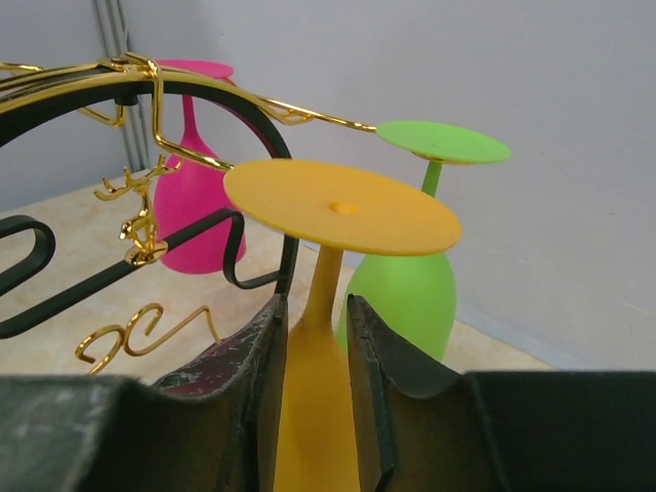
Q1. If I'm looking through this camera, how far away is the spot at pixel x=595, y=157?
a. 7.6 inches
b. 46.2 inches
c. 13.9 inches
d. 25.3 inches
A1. c

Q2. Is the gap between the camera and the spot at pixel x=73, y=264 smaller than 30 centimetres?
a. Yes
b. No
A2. b

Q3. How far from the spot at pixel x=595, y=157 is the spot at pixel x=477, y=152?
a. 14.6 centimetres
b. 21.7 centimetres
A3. b

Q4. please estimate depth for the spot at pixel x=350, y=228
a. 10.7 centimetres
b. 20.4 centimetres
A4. a

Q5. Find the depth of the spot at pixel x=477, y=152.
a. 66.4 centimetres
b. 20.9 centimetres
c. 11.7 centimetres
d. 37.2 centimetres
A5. b

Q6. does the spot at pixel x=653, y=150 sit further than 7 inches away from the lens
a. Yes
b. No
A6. a

